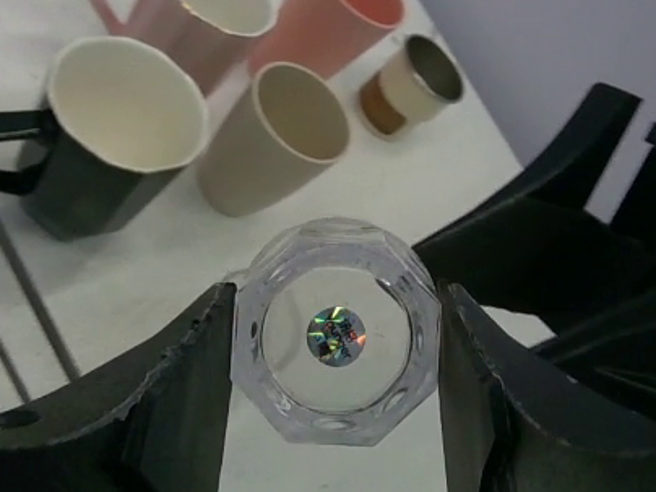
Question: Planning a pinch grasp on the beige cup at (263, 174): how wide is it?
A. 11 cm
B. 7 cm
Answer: B.

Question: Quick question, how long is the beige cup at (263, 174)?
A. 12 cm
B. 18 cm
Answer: A.

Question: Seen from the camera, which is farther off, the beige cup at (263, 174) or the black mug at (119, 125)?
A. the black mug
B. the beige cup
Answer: B.

